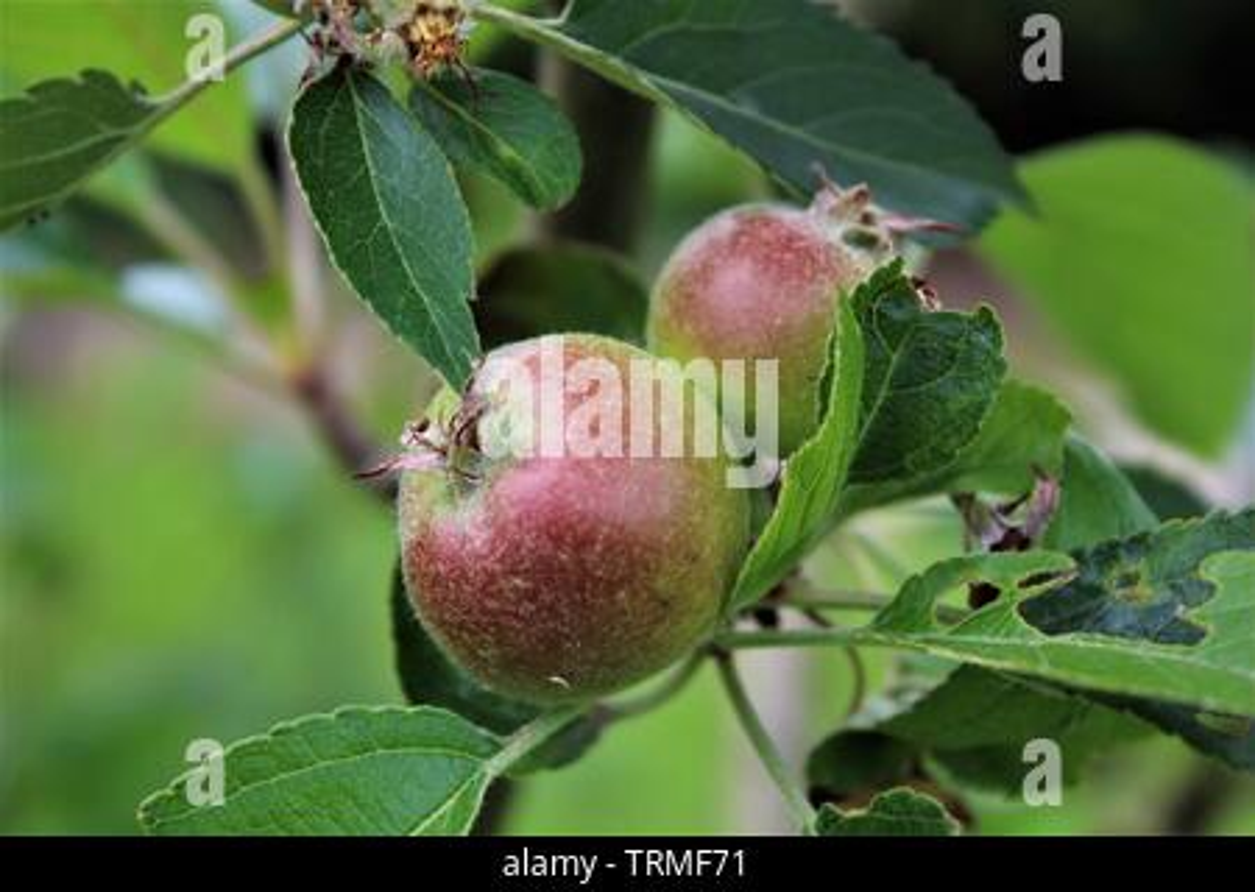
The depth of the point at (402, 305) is 31 centimetres.
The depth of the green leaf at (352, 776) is 32 centimetres.
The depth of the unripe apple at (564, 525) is 30 centimetres.
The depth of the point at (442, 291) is 31 centimetres.
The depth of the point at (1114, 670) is 29 centimetres.
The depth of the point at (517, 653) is 31 centimetres.
